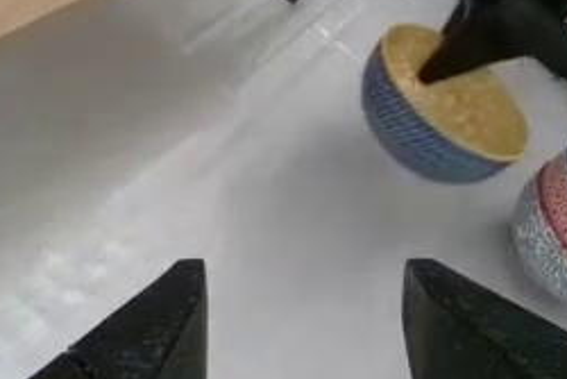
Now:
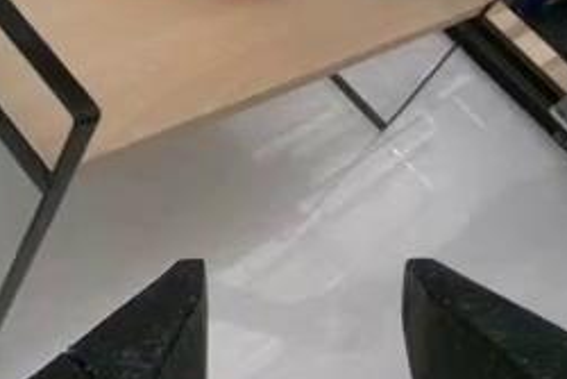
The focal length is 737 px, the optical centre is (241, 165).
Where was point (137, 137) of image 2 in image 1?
[12, 26]
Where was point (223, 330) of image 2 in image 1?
[146, 220]
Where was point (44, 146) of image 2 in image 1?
out of view
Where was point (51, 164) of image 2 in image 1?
out of view
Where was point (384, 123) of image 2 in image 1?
out of view
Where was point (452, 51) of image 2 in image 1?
out of view
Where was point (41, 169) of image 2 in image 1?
out of view
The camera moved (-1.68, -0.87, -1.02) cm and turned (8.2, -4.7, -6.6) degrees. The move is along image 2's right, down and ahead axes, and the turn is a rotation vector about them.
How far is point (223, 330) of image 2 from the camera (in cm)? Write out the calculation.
In image 1: (146, 220)
Lens distortion: small
With the camera's turn undone = (146, 220) rotated by (-8.2, 4.7, 6.6) degrees = (194, 319)
Disparity in x = 194 - 223 = -29 px
Pixels from centre = 194 - 241 = -47 px
Depth = (focal length * move right - pixels from centre * move ahead) / disparity = (737 * (-1.68) - (-47) * (-1.02)) / (-29) = (-1238.16 - 47.94) / (-29) = -1286.1 / (-29) = 44.3 cm
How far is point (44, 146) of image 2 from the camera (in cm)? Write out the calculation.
In image 1: out of view, so can't triangulate
Estimated depth: about 26.6 cm
